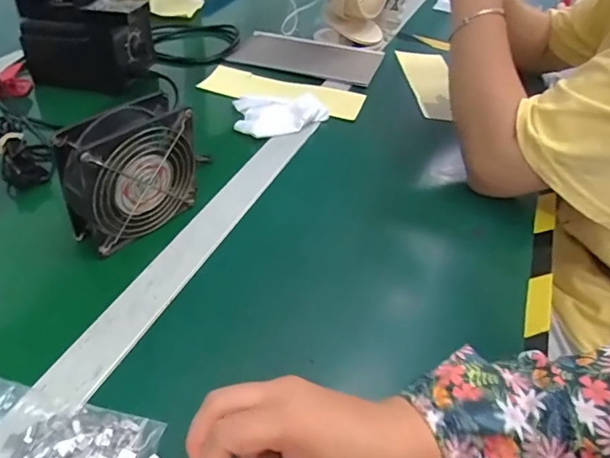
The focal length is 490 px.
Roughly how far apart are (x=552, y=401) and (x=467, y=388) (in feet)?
0.17

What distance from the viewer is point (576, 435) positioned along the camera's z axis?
0.967 feet

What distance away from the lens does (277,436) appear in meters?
0.25

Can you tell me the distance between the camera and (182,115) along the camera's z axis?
1.442 feet

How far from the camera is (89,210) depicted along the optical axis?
0.42 metres

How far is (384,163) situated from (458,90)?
0.446ft

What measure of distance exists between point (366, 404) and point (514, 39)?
716 mm

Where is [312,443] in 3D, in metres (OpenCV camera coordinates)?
(0.003, 0.112, 0.255)

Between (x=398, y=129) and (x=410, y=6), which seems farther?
(x=410, y=6)

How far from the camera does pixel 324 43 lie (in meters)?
0.89

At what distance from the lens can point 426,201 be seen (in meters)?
0.63

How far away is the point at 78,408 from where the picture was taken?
32.3 centimetres

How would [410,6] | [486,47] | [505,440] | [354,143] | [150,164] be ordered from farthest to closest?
[410,6]
[354,143]
[486,47]
[150,164]
[505,440]

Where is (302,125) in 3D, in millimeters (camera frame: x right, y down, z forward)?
(-4, -136, 639)

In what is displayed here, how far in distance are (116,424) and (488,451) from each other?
0.773ft

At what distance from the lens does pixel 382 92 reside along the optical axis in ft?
2.48

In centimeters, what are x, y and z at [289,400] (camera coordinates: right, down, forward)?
(-0.9, 9.5, 27.0)

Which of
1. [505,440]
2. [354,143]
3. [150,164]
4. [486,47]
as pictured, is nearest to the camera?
[505,440]

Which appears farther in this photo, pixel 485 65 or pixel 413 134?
pixel 413 134

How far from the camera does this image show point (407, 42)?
0.95 meters

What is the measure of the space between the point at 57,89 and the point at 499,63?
0.60 metres

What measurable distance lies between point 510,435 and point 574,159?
1.086 feet
